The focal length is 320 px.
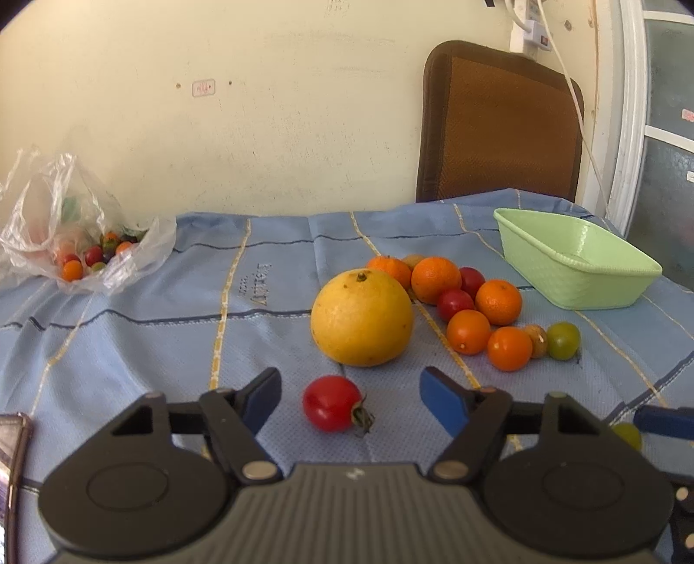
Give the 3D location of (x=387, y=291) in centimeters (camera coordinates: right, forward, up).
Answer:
(1.8, 18.0, 0.4)

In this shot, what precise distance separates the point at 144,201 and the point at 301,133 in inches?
10.27

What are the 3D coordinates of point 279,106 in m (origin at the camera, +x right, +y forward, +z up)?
(-0.106, 0.387, 0.269)

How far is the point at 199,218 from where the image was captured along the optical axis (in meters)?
0.424

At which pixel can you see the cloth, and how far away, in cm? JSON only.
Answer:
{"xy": [152, 347], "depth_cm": 20.1}

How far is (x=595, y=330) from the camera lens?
230 millimetres

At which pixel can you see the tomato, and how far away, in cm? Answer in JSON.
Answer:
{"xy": [332, 404], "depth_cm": 14.4}

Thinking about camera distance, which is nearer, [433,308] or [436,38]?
[433,308]

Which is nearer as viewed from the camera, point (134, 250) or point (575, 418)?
point (575, 418)

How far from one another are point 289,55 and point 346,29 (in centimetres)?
9.2

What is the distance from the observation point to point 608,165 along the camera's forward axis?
0.494m

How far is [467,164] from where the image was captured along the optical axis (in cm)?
47.1

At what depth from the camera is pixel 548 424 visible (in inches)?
2.78

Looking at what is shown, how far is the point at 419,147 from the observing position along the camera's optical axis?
0.461 m

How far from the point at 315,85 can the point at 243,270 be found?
0.285 m

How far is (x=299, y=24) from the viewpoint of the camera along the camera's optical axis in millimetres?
325

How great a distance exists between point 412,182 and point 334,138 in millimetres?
145

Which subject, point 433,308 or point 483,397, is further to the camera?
point 433,308

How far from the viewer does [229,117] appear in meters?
0.378
